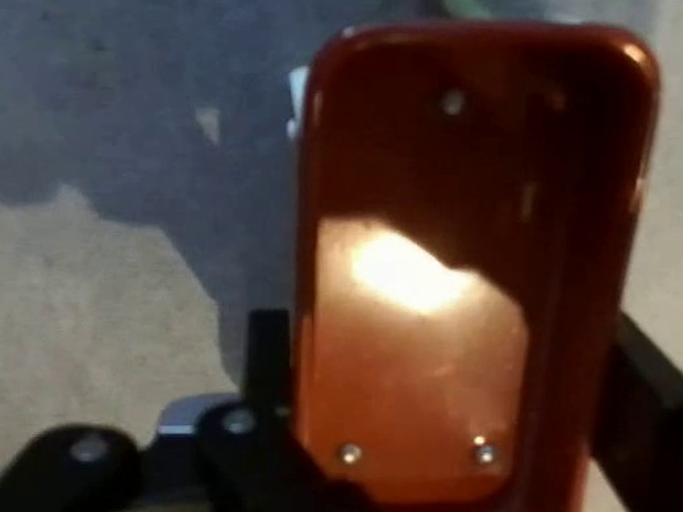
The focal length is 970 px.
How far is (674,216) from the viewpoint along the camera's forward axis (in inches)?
7.41

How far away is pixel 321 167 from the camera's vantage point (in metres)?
0.147

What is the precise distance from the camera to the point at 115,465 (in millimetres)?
111

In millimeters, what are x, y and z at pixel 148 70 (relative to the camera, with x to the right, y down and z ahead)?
(-34, -33, 168)

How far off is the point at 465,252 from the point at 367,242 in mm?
16

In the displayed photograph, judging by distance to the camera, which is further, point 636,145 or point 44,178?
point 44,178

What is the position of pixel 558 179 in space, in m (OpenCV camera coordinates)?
(0.033, -0.012, 0.154)

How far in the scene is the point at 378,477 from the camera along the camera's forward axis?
174mm

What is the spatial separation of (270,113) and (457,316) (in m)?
0.049

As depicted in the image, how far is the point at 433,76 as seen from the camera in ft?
0.474

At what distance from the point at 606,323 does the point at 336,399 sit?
0.151ft

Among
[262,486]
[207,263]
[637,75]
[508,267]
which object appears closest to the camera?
[262,486]

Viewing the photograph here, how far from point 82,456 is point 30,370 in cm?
8.2

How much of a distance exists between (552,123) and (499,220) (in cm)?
1.7

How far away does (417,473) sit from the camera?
17.5 centimetres

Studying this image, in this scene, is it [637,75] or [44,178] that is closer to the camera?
[637,75]

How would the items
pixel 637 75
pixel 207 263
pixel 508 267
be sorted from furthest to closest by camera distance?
pixel 207 263, pixel 508 267, pixel 637 75

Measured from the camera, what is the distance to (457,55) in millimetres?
143

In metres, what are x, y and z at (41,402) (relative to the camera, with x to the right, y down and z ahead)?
(-0.061, 0.030, 0.191)

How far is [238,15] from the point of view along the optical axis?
16.6 centimetres

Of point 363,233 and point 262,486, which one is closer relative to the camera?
point 262,486

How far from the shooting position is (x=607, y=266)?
152 millimetres

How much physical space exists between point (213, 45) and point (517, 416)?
84 mm
